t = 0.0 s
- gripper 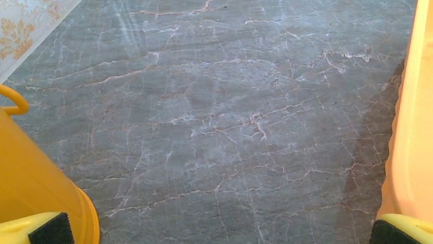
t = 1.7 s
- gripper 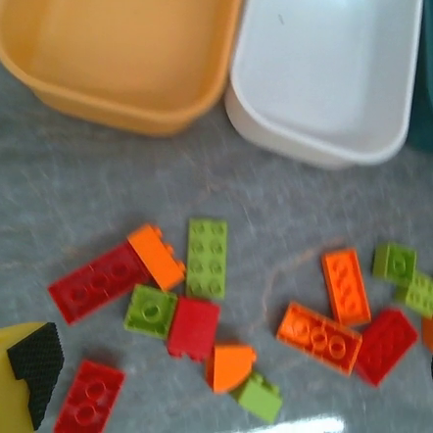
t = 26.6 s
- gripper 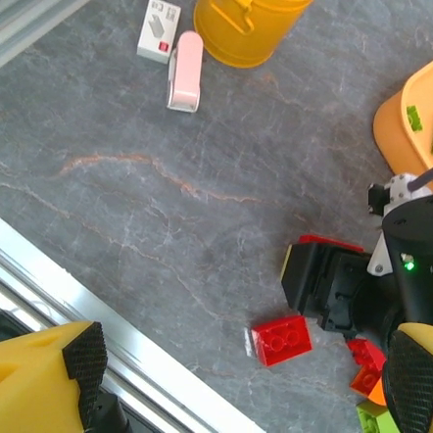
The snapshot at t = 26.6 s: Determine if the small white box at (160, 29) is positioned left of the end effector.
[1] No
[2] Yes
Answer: 2
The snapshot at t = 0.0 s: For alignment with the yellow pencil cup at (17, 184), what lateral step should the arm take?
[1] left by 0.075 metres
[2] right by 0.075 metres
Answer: 1
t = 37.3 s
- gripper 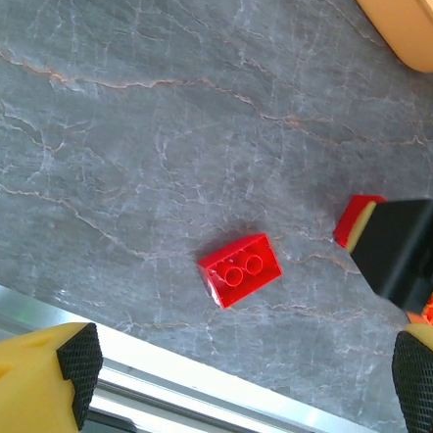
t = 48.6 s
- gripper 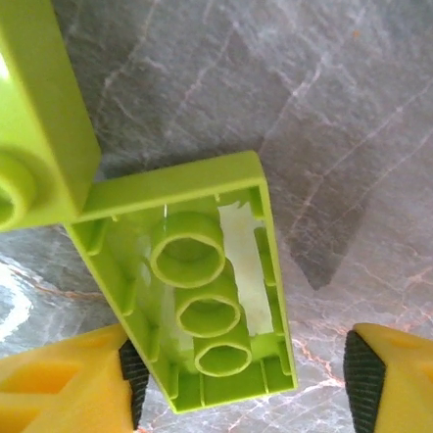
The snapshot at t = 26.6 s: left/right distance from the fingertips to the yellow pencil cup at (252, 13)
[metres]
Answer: Right by 0.003 metres
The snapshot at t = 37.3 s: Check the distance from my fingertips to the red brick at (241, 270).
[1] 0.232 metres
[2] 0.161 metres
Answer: 2
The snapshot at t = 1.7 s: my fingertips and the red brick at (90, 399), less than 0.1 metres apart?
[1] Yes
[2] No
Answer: 2
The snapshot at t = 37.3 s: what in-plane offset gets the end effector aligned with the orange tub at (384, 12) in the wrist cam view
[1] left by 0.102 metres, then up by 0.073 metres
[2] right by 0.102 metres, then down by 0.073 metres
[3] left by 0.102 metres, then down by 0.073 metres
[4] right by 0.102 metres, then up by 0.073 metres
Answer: 4
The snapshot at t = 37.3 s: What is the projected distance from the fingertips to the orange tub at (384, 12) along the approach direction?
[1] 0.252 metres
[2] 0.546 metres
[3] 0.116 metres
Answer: 1
